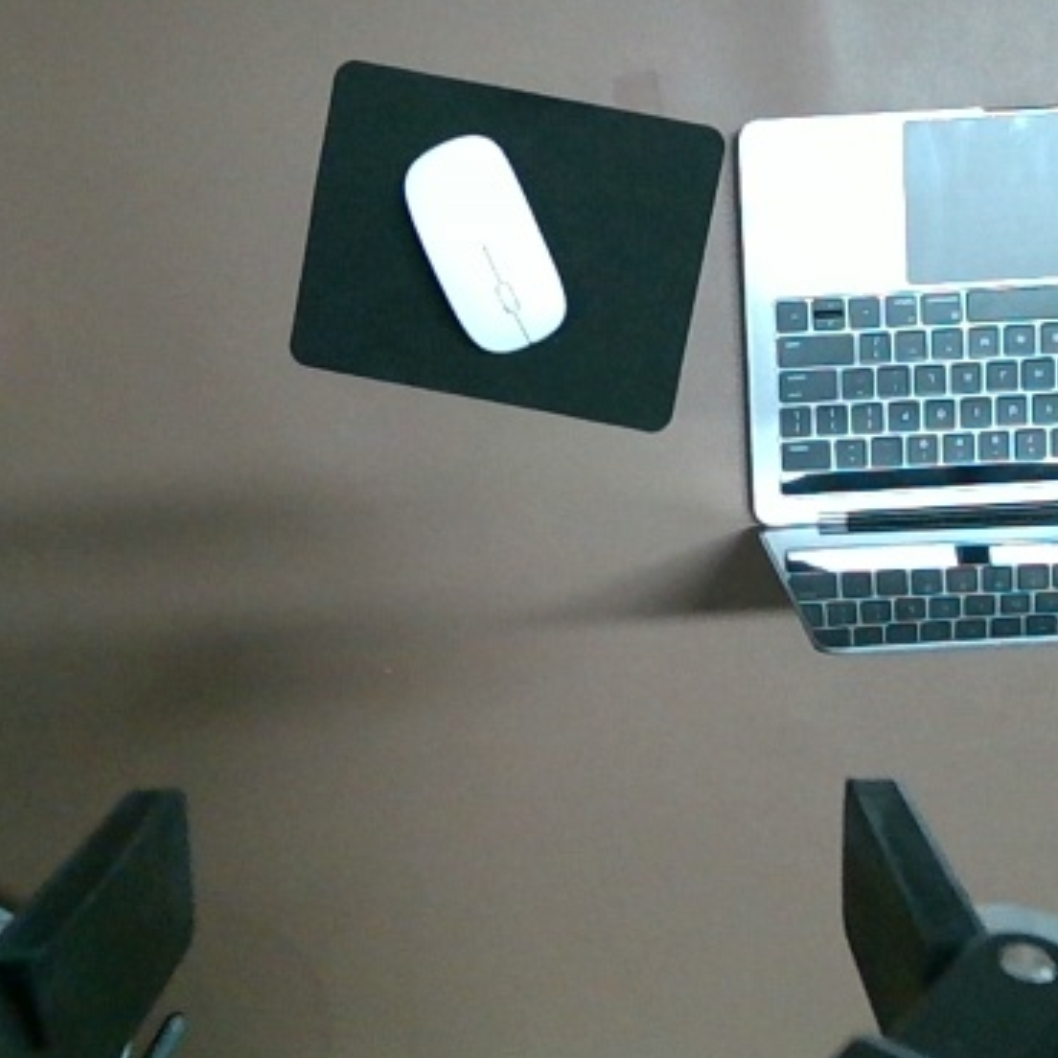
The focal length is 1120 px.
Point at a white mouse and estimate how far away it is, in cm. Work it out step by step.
Pixel: (472, 217)
Endpoints: (438, 144), (529, 343)
Span in the image = sqrt((529 - 438)^2 + (343 - 144)^2) = 219 px
Physical span ≈ 11.1 cm
Depth = focal length * physical span / span in the image = 1120 * 11.1 / 219 = 56.8 cm
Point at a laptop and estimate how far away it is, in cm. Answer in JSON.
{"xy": [1039, 326], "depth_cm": 57.8}
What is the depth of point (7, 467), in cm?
60.5
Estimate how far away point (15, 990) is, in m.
0.11
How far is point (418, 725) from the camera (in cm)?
61.3
